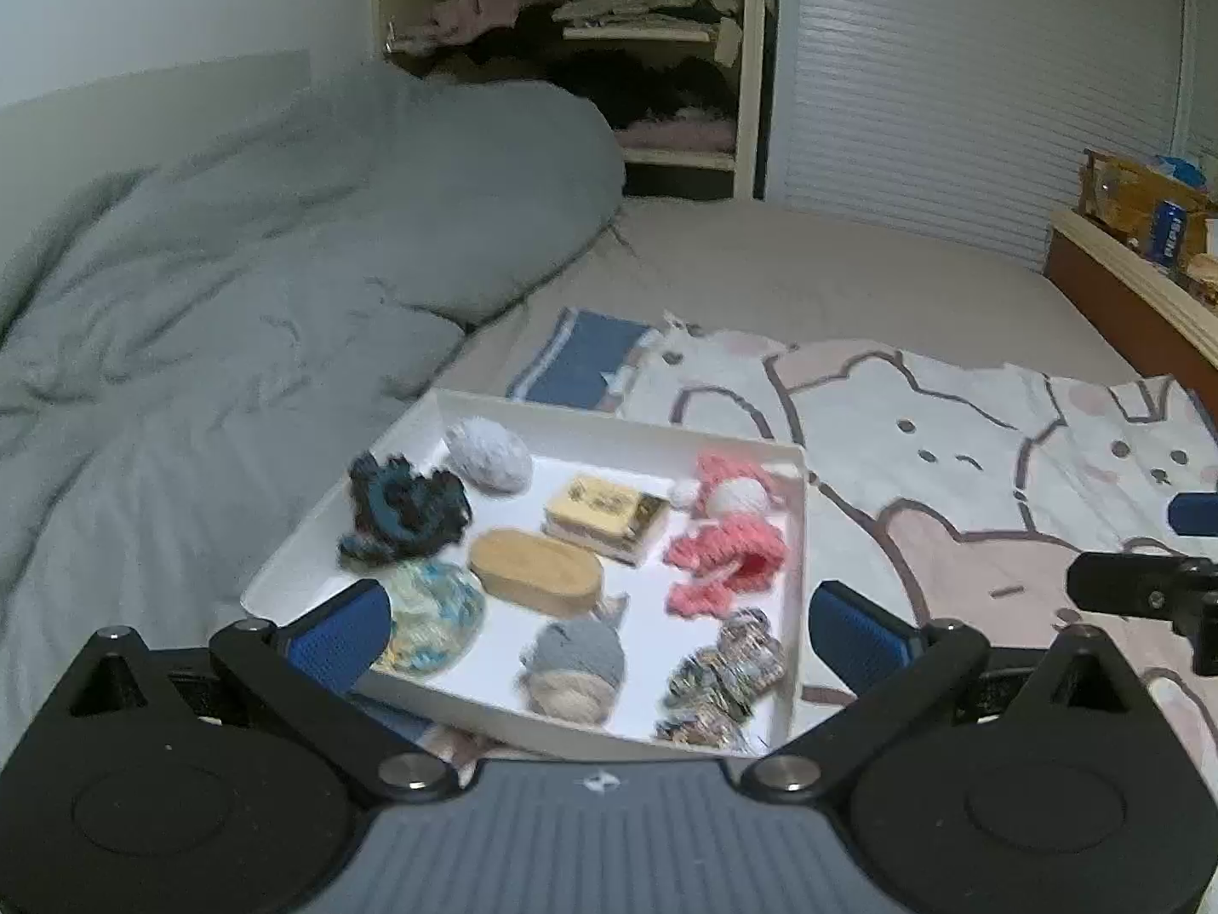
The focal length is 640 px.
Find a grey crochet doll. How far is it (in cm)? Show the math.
Location: (574, 663)
Opposite edges: (522, 656), (625, 660)
Size in the image = √((625 − 522)² + (660 − 656)²) = 103 px
Real size ≈ 5.3 cm
Depth = focal length × real size / size in the image = 640 × 5.3 / 103 = 32.9 cm
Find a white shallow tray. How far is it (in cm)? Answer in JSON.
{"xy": [580, 445], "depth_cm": 51.0}
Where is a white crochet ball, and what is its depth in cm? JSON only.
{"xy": [489, 456], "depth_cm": 46.5}
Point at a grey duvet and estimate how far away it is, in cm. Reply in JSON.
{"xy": [258, 302], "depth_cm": 49.9}
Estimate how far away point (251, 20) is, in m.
0.803
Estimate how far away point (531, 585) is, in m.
0.376
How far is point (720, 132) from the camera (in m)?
1.168
